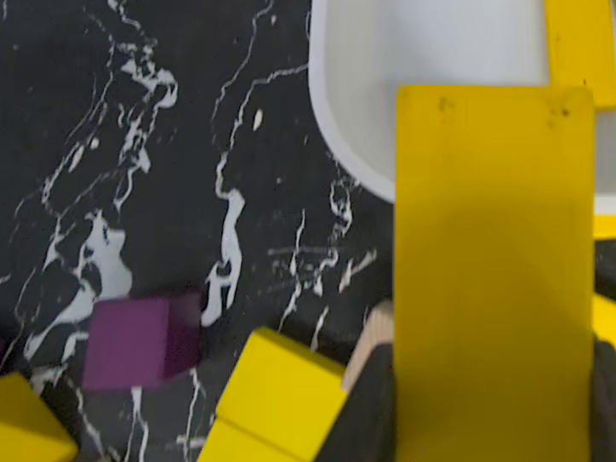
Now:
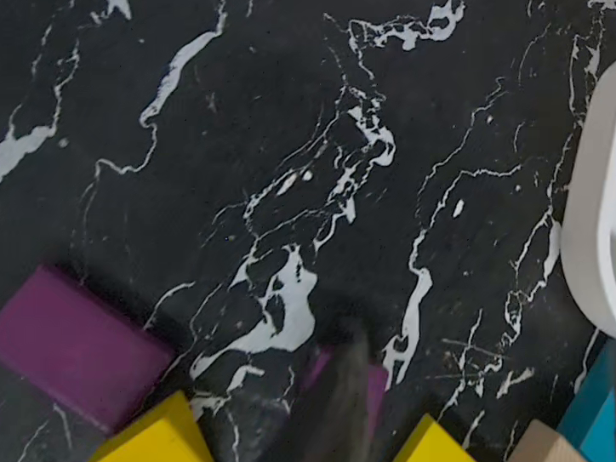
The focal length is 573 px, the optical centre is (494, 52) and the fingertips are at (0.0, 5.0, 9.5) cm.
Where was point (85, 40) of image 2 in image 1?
out of view
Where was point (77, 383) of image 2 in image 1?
out of view
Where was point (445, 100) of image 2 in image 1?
[221, 19]
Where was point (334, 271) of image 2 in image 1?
[141, 222]
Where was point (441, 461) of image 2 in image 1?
[264, 370]
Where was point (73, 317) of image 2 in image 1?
out of view
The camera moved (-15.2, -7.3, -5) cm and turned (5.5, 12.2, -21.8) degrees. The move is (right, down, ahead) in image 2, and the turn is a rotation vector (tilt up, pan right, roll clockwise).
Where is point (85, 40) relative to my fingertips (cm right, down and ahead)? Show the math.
Same point in image 1: out of view, so can't triangulate
Depth: about 25.1 cm
Right of the camera = (x - centre x) * depth / focal length = (85 - 494) * 25.1 / 573 = -17.9 cm
Down from the camera = (y - centre y) * depth / focal length = (40 - 52) * 25.1 / 573 = -0.5 cm
Offset = (right, down, depth) - fingertips = (-17.9, -0.5, 25.1) - (0.0, 5.0, 9.5) = (-17.9, -5.5, 15.6) cm
Would closing now pinch that exact spot? no
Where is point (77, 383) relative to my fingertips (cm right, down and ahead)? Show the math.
Same point in image 1: out of view, so can't triangulate
Depth: about 20.7 cm
Right of the camera: about -15.1 cm
Down from the camera: about 11.2 cm
Offset = (right, down, depth) - fingertips = (-15.1, 11.2, 20.7) - (0.0, 5.0, 9.5) = (-15.1, 6.2, 11.2) cm
Would closing now pinch that exact spot? no
